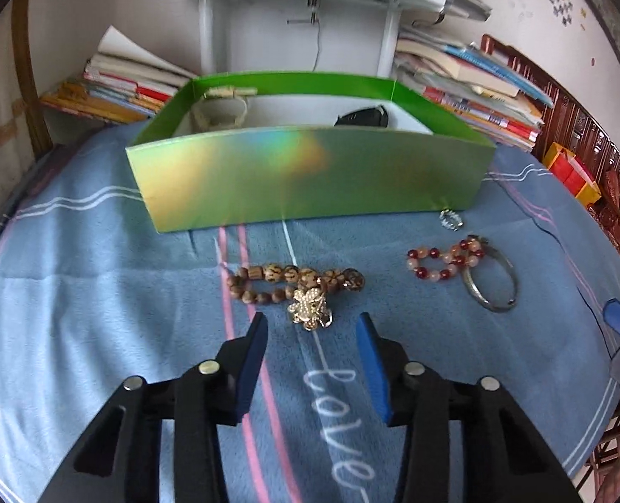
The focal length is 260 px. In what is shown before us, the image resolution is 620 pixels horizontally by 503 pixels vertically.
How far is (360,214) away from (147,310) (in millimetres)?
164

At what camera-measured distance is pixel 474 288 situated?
15.5 cm

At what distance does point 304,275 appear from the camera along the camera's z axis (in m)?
0.140

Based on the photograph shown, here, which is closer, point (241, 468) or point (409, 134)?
point (241, 468)

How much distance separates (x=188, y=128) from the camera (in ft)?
0.786

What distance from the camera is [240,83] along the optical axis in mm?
261

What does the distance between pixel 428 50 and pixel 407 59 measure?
57 mm

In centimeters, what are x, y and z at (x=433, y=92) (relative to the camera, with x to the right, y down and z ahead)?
(21.1, -27.3, 35.0)

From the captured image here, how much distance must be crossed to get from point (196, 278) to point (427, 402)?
0.141 metres

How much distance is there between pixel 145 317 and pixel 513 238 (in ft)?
1.026

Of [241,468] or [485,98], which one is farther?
[485,98]

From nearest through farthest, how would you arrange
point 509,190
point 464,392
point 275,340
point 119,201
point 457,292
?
point 464,392 → point 275,340 → point 457,292 → point 119,201 → point 509,190

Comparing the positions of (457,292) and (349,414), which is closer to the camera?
(349,414)

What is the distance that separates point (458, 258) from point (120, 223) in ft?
0.863

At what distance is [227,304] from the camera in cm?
14.3

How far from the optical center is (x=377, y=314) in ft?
0.474

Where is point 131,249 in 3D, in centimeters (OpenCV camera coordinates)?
(-13.0, -0.2, 15.8)

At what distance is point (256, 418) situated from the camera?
103 mm

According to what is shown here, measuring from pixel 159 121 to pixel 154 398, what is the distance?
19.1 cm

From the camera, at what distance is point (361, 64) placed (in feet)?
1.496

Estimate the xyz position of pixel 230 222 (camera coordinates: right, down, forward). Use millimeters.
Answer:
(-56, -21, 178)

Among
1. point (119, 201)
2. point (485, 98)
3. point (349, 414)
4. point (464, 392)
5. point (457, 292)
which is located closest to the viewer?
point (464, 392)

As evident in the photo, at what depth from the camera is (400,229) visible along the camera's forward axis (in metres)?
0.193
